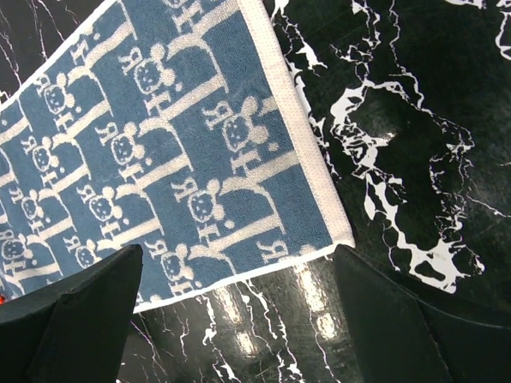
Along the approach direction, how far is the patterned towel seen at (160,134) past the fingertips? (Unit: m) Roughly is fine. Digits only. 0.14
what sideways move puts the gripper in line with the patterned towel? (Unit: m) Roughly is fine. left 0.06
